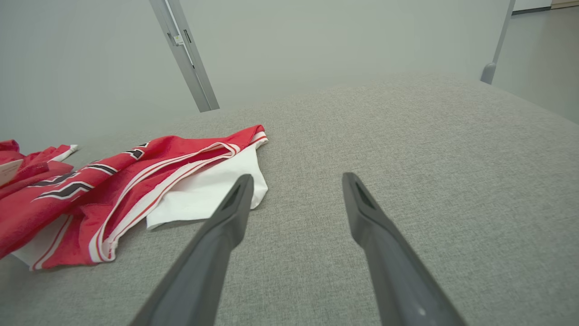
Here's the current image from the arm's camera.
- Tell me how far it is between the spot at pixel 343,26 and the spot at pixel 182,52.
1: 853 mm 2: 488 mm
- 2
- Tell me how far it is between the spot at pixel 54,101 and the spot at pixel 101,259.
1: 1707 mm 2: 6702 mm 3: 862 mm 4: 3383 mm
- 3
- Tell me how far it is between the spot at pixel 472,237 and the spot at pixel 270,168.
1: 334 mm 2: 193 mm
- 2
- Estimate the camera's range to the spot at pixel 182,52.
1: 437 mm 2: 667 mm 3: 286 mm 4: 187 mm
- 2
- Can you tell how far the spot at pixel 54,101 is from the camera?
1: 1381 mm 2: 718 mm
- 2
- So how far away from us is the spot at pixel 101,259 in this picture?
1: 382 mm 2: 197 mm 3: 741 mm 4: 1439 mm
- 2
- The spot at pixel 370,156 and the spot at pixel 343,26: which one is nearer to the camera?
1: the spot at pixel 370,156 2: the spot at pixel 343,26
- 1
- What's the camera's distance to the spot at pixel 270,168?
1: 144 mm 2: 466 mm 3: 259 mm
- 3
